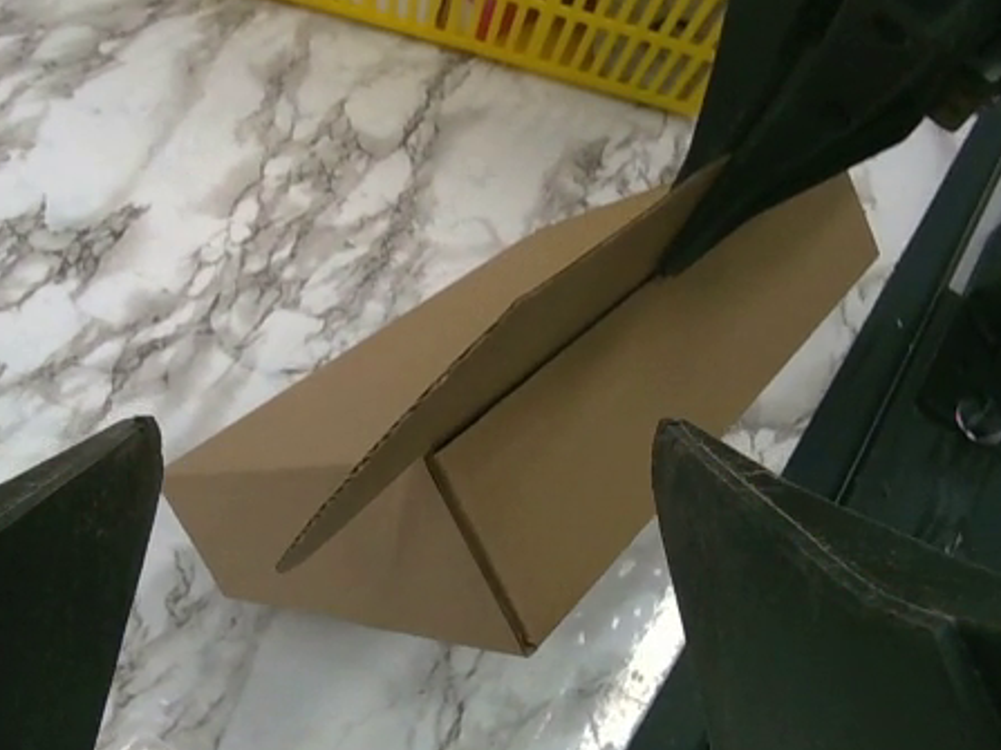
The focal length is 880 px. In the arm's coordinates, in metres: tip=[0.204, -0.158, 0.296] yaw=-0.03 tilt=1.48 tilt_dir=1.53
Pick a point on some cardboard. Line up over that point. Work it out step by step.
Cardboard: pixel (446, 484)
Where the gripper would land: (328, 735)
Offset right in the picture ≈ 0.017 m
Offset up in the picture ≈ 0.022 m
Picture right, in the arm's axes = (cos(yaw), sin(yaw)) = (cos(-0.03), sin(-0.03)) = (1.000, -0.030)
Picture up, in the arm's axes = (-sin(yaw), cos(yaw)) = (0.030, 1.000)
Move = offset right * picture right + offset up * picture up = 0.017 * (1.000, -0.030) + 0.022 * (0.030, 1.000) = (0.018, 0.021) m
Goal = tip + move = (0.204, -0.158) + (0.018, 0.021) = (0.222, -0.137) m
Distance to move = sqrt(0.018^2 + 0.021^2) = 0.028 m
Lined up before the move (within 0.02 m)? 0.028 >= 0.02, so no
